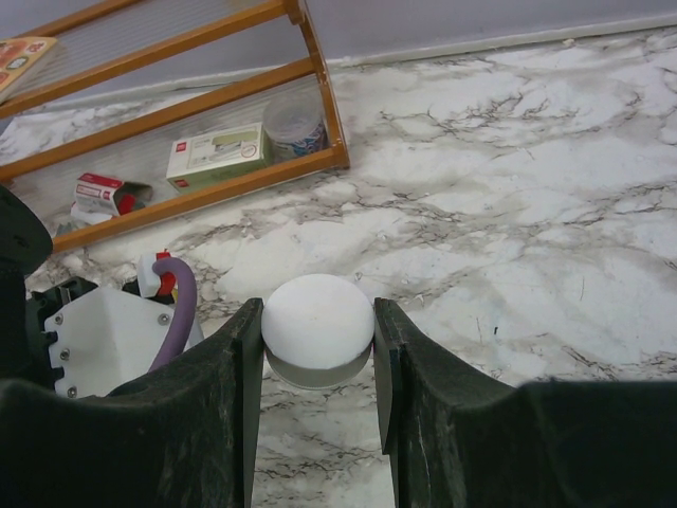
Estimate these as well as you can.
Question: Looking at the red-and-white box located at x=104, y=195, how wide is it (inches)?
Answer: 1.5 in

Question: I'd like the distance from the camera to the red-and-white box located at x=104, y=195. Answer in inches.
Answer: 17.8 in

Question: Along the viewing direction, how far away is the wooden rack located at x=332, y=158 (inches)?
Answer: 16.3 in

